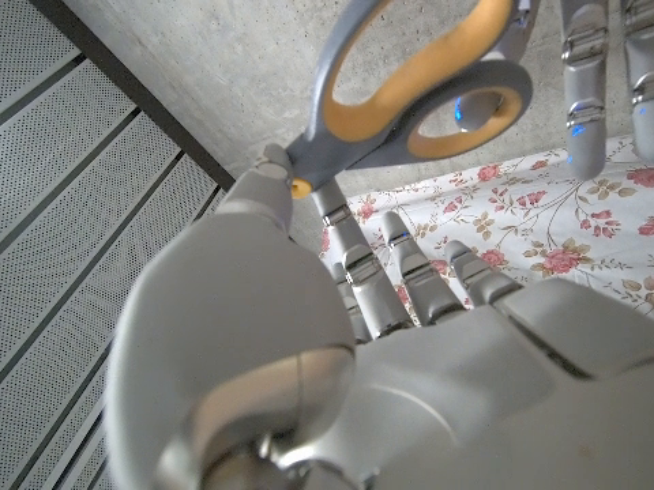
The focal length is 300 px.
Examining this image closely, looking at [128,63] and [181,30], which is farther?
[128,63]

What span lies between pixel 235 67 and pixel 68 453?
4.099 feet

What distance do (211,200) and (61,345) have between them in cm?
73.3

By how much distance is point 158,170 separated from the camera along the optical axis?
1.329 metres

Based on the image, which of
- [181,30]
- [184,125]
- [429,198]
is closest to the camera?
[429,198]

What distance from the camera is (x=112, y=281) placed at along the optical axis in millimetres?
1154

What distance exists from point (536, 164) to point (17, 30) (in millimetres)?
1604

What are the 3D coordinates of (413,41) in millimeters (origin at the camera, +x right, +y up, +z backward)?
(225, 480, -773)

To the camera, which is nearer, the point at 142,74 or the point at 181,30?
the point at 181,30

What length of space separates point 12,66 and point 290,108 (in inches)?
33.80

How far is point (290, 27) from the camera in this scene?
0.881 metres

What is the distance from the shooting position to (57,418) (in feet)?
3.260

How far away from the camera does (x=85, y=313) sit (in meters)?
1.084

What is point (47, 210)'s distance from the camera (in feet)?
3.488

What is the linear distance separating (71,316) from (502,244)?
1.308 meters

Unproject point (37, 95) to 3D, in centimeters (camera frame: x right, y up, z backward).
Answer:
(-93.7, 44.6, -108.6)

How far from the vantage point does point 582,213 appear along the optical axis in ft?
1.883

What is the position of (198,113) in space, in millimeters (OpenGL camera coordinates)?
(-525, 498, -1318)

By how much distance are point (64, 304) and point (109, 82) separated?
0.768 metres

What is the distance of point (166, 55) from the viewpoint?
3.776 ft

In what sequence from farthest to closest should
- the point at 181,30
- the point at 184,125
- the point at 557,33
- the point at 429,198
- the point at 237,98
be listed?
the point at 184,125 > the point at 237,98 > the point at 181,30 > the point at 429,198 > the point at 557,33

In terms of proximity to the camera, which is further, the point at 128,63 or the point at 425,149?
the point at 128,63

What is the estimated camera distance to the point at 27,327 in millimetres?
985
